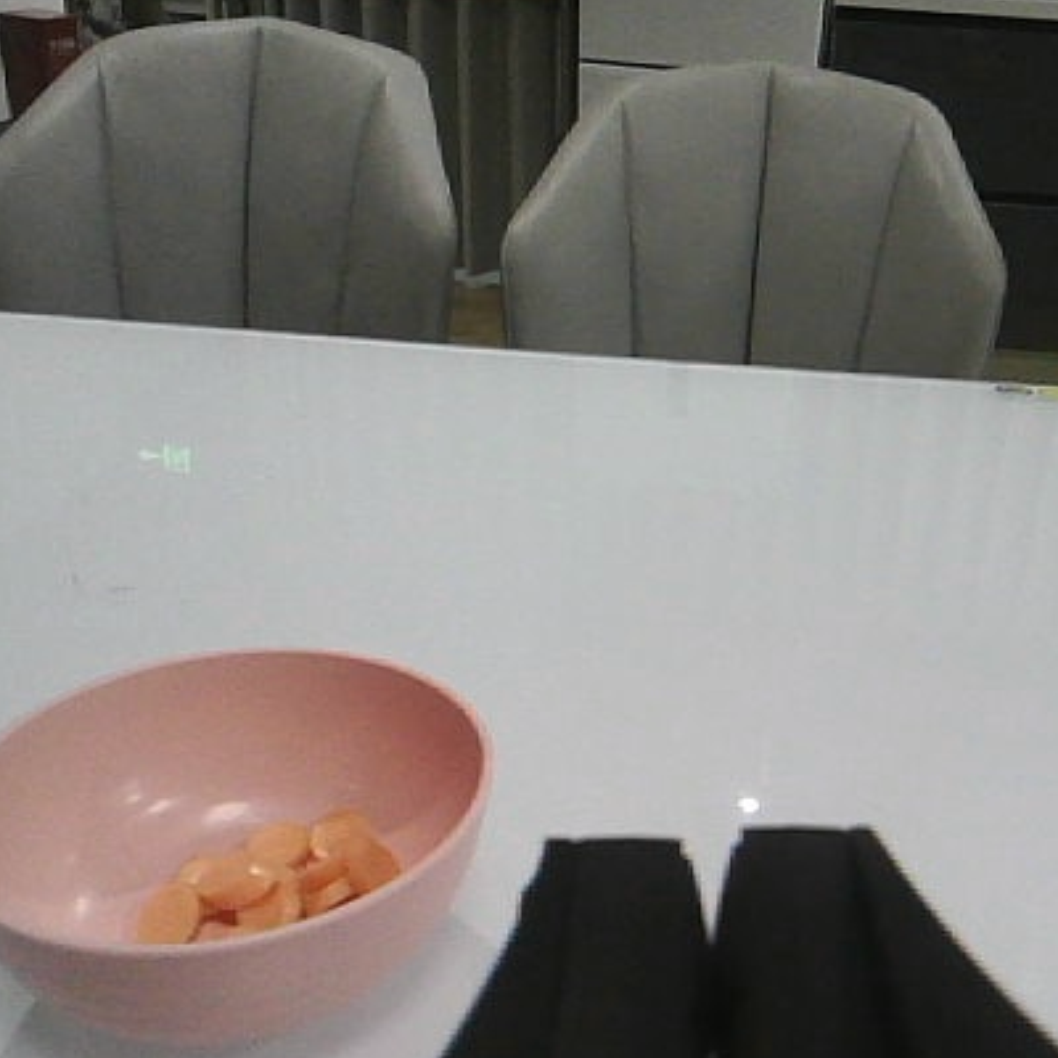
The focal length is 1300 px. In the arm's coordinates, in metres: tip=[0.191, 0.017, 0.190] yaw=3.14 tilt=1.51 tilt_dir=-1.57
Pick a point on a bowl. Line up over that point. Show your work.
Bowl: pixel (215, 847)
Spot straight below the gripper: (713, 932)
Gap right in the picture ≈ -0.139 m
Gap up in the picture ≈ 0.221 m
Picture right, in the arm's axes = (cos(yaw), sin(yaw)) = (cos(3.14), sin(3.14)) = (-1.000, 0.002)
Picture up, in the arm's axes = (-sin(yaw), cos(yaw)) = (-0.002, -1.000)
Move = gap right × picture right + gap up × picture up = -0.139 × (-1.000, 0.002) + 0.221 × (-0.002, -1.000) = (0.139, -0.221) m
New position = tip + move = (0.191, 0.017) + (0.139, -0.221) = (0.330, -0.204) m
Distance to move = √(0.139² + (-0.221)²) = 0.261 m
Already lined up (within 0.02 m)? 0.261 ≥ 0.02, so no
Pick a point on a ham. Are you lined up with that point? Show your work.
Ham: pixel (268, 879)
Spot straight below the gripper: (713, 932)
Gap right in the picture ≈ -0.117 m
Gap up in the picture ≈ 0.202 m
Picture right, in the arm's axes = (cos(yaw), sin(yaw)) = (cos(3.14), sin(3.14)) = (-1.000, 0.002)
Picture up, in the arm's axes = (-sin(yaw), cos(yaw)) = (-0.002, -1.000)
Move = gap right × picture right + gap up × picture up = -0.117 × (-1.000, 0.002) + 0.202 × (-0.002, -1.000) = (0.117, -0.202) m
New position = tip + move = (0.191, 0.017) + (0.117, -0.202) = (0.308, -0.185) m
Distance to move = √(0.117² + (-0.202)²) = 0.233 m
Lined up (within 0.02 m)? 0.233 ≥ 0.02, so no
